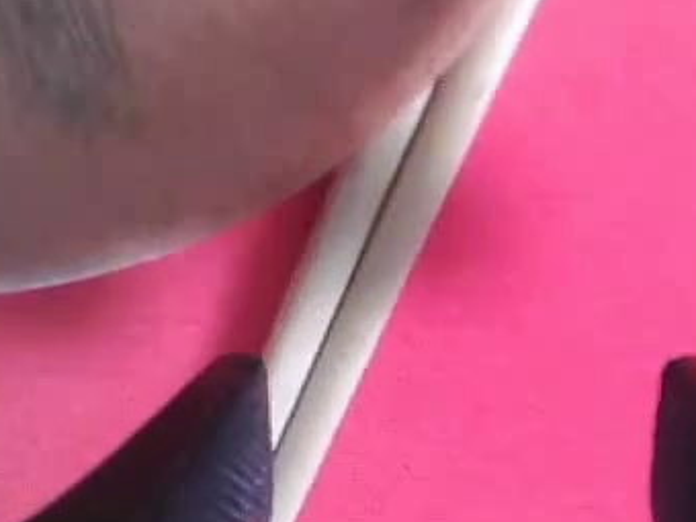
Prompt: Estimate the real-world distance between the wooden chopsticks at (424, 158) and the surface at (281, 416). [centimeters] Round it. Reply in plain English.
Response: Going straight from the wooden chopsticks at (424, 158) to the surface at (281, 416) covers 5 cm.

Prompt: Distance from camera to the wooden chopsticks at (424, 158): does it exceed 9 cm? Answer yes or no.
Response: Yes.

Prompt: Compare the depth of the surface at (295, 293) and the surface at (156, 74); which is closer to the camera? Reply in plain English.
Response: Looking at the surface at (295, 293) and the surface at (156, 74), the camera sits closer to the surface at (156, 74).

Prompt: Depth estimate for the surface at (527, 113), please. [centimeters] Round it. Reply in plain English.
Response: From the viewpoint of this photo, the surface at (527, 113) is 12 cm away.

